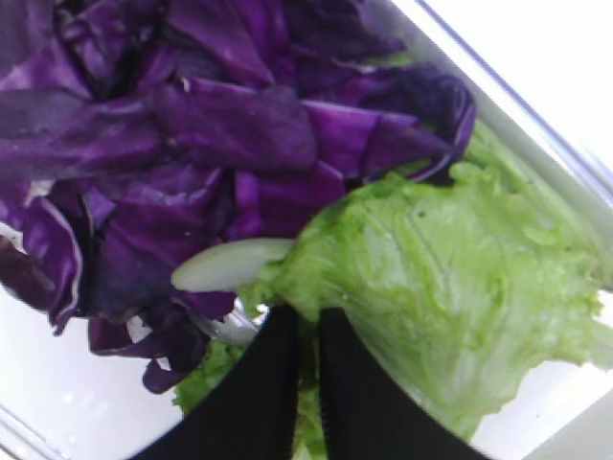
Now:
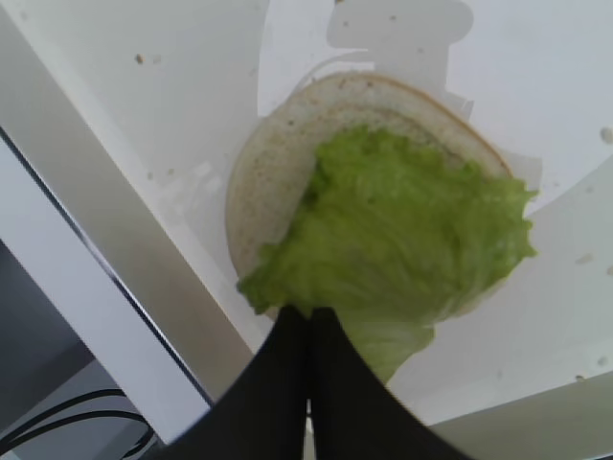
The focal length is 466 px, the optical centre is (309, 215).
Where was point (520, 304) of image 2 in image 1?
out of view
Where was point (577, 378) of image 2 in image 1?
out of view
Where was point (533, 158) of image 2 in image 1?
out of view
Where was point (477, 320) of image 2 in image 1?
out of view
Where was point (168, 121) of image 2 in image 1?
out of view
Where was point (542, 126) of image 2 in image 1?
out of view
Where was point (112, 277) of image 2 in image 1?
out of view
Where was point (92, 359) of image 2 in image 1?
out of view
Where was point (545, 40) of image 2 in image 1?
out of view
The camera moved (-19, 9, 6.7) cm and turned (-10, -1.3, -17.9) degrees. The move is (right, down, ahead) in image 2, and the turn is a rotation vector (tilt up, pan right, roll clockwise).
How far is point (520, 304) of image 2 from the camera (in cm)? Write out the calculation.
Match in image 1: out of view, so can't triangulate
Depth by eye ≈ 15.8 cm
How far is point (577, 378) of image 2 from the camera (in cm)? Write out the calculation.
Match in image 1: out of view, so can't triangulate
Depth by eye ≈ 16.4 cm
